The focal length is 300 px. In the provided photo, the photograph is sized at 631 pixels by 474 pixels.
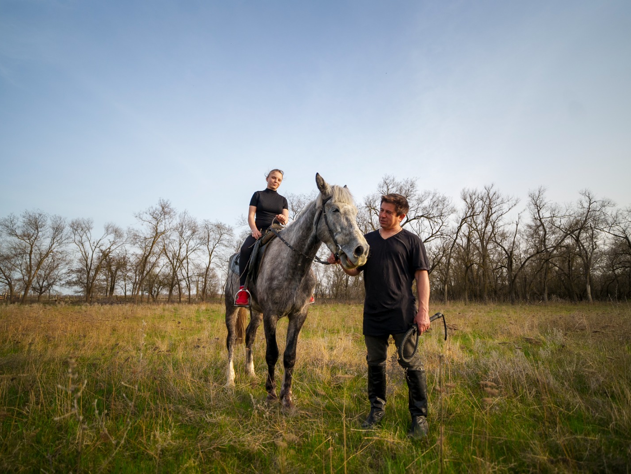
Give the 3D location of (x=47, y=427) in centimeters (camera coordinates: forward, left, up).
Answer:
(305, 271, -192)

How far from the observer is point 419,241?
3.30m

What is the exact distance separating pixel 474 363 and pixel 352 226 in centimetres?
390

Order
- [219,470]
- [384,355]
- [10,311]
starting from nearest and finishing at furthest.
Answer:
[219,470] < [384,355] < [10,311]

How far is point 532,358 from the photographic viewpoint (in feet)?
17.5

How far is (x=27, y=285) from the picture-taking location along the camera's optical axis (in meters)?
35.7

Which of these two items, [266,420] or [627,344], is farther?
[627,344]

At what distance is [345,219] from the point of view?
11.1ft

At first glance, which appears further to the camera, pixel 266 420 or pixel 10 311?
pixel 10 311

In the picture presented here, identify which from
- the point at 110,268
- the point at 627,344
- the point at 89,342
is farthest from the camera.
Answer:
the point at 110,268

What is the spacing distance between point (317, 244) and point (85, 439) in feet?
9.86

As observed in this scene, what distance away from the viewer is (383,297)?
3.18 metres

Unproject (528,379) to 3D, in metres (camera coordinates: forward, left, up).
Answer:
(4.07, -2.94, -1.96)

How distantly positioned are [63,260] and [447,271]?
52.8 metres

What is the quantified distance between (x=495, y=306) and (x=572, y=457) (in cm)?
2313

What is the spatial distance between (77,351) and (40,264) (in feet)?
140

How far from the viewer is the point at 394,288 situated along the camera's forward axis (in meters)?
3.16

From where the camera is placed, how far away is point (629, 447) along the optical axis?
7.42 ft

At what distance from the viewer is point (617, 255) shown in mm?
32262

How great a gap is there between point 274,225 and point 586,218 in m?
40.0

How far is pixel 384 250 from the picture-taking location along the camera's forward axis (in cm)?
334

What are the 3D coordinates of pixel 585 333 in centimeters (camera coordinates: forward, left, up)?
(773, -709, -254)

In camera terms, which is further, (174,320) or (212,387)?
(174,320)
